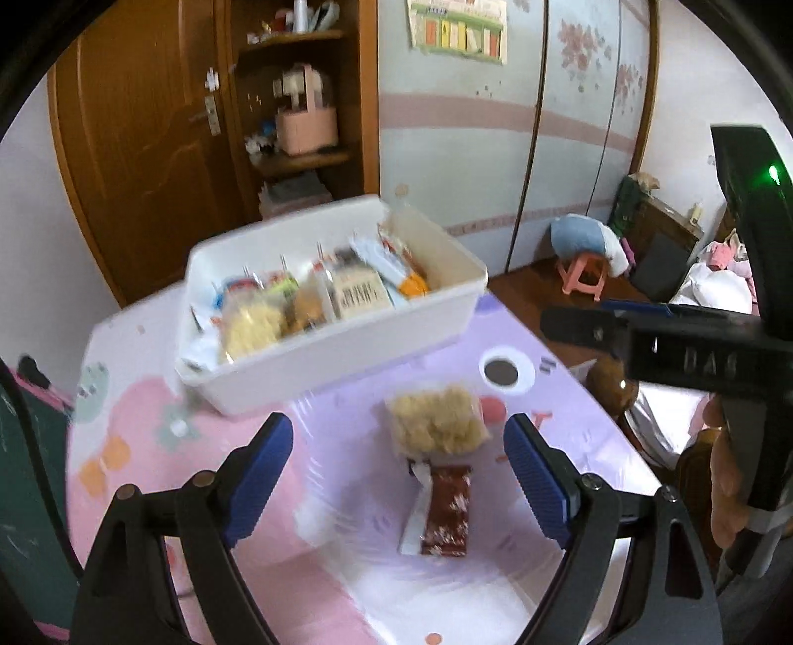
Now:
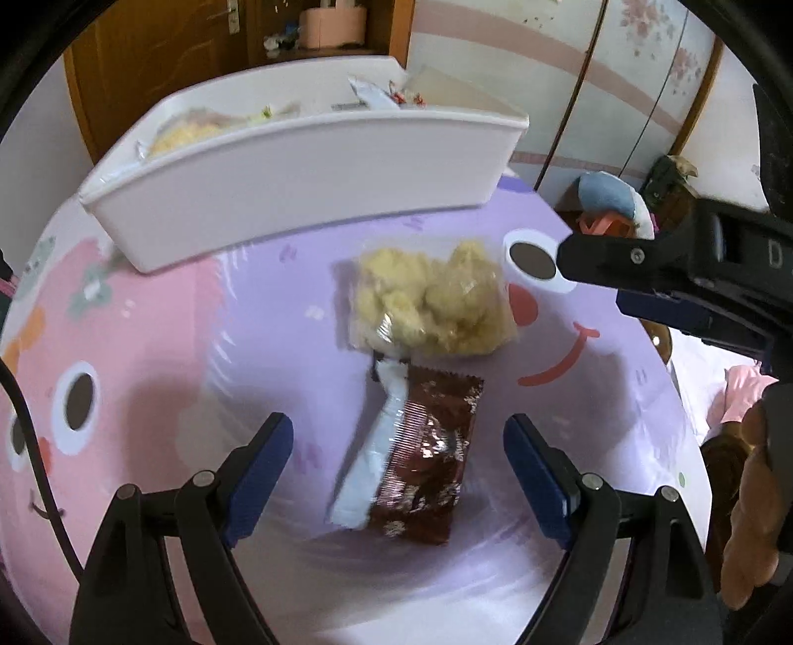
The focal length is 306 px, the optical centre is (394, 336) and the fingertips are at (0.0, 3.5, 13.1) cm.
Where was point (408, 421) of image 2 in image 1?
[434, 495]
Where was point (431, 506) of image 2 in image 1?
[454, 537]
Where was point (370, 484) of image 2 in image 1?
[419, 530]
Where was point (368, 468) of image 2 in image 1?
[416, 522]
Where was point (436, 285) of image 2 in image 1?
[438, 415]
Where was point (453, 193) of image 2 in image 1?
[440, 335]
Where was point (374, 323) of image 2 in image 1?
[405, 444]
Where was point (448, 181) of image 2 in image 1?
[436, 334]
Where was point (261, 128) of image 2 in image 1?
[314, 336]
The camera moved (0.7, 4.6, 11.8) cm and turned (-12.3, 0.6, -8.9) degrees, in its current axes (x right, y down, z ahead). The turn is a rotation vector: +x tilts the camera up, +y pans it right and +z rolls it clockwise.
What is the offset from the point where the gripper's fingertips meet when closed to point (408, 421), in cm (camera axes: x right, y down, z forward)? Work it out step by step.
Same point in image 1: (434, 495)
Lens distortion: too large to triangulate
Depth ≈ 12.4 cm
Right of the camera = (x - centre x) · depth / focal length = (408 - 394) · 12.4 / 306 = 0.6 cm
Down from the camera = (y - centre y) · depth / focal length = (421 - 336) · 12.4 / 306 = 3.4 cm
From the fingertips = (right, down, depth) - fingertips = (0.6, 3.4, 12.4) - (0.0, 3.5, 13.1) = (0.6, -0.1, -0.7) cm
If I closed now, would that point be between the fingertips? yes
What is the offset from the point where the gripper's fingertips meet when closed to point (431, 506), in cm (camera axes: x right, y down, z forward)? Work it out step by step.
Same point in image 1: (454, 537)
Lens distortion: too large to triangulate
Depth ≈ 11.6 cm
Right of the camera ≈ 1.6 cm
Down from the camera ≈ 7.3 cm
From the fingertips = (right, down, depth) - fingertips = (1.6, 7.3, 11.6) - (0.0, 3.5, 13.1) = (1.6, 3.8, -1.5) cm
If I closed now, would that point be between the fingertips? no
